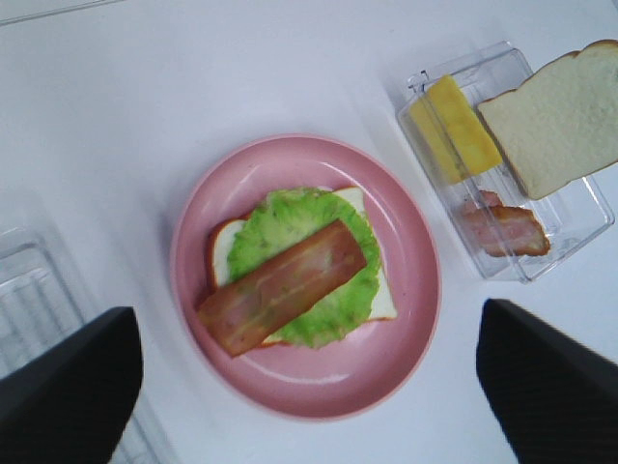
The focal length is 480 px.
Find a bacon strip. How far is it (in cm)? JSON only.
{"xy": [285, 285], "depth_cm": 32.9}
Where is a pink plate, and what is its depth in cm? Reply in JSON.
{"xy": [291, 396], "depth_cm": 33.6}
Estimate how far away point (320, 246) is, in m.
0.346
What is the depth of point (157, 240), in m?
0.339
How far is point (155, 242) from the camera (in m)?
0.338
